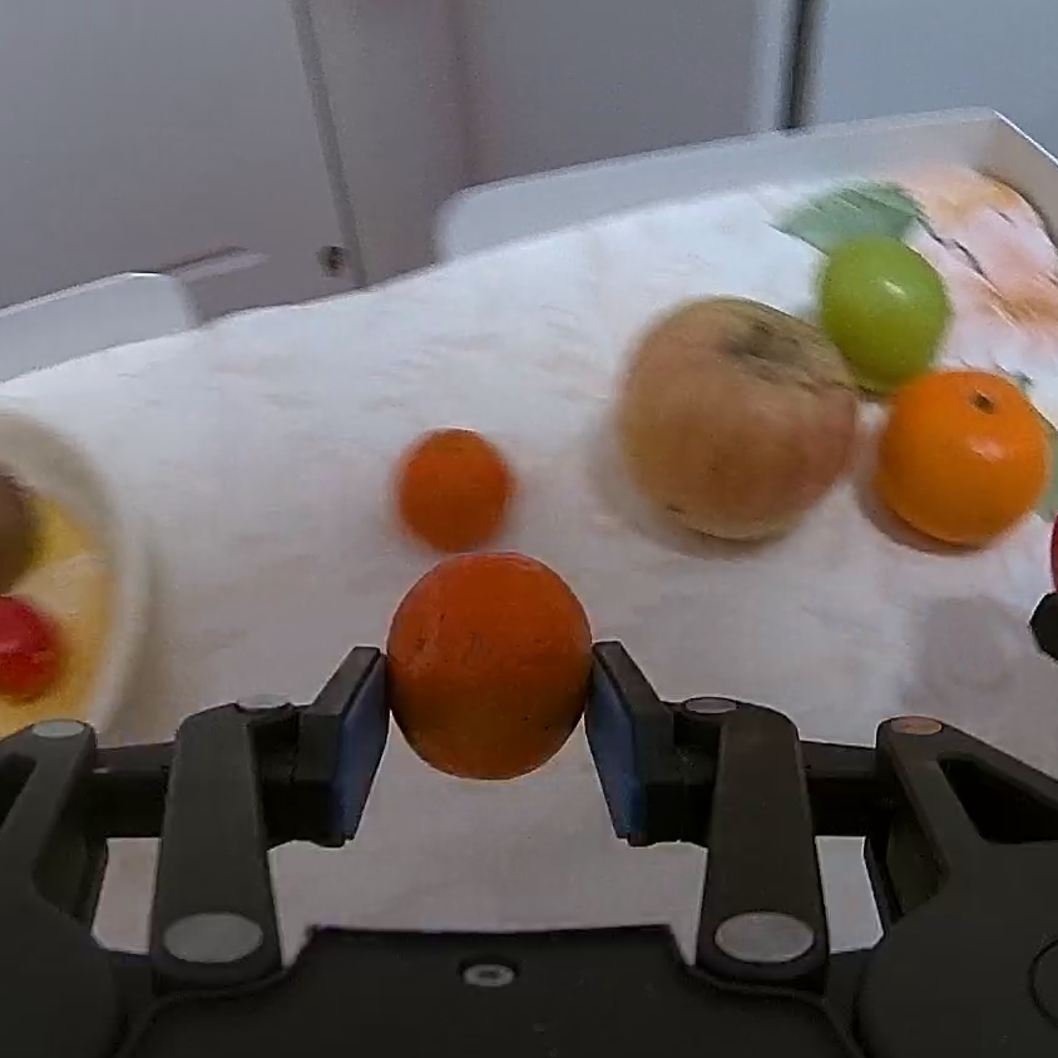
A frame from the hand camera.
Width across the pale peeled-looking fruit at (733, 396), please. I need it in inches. ~2.6 in.
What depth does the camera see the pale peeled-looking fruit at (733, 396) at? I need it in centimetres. ~24.0 cm.
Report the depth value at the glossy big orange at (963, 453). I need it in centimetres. ~24.9 cm.
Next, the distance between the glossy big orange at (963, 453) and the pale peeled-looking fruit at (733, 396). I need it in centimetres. ~7.6 cm.
